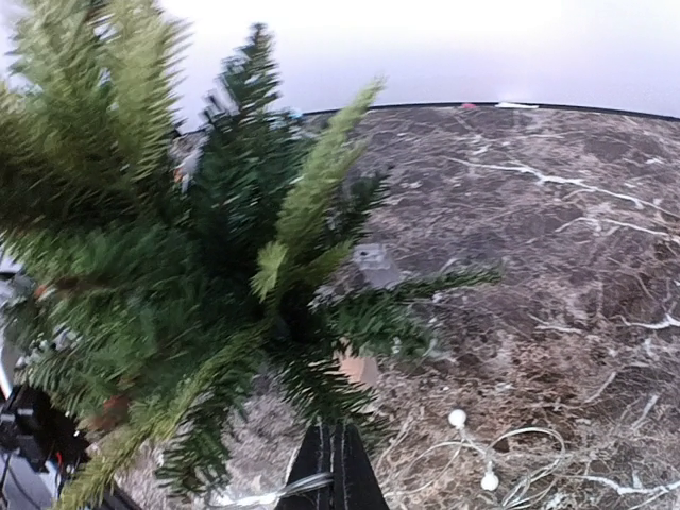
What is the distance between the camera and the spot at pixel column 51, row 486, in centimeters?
42.3 cm

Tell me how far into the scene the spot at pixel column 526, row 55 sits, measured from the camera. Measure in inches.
16.7 in

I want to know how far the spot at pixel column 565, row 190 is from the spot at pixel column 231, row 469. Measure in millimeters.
513 mm

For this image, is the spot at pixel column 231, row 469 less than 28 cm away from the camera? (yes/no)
No

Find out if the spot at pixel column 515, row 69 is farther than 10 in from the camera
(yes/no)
Yes

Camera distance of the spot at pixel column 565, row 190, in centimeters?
37.5 cm

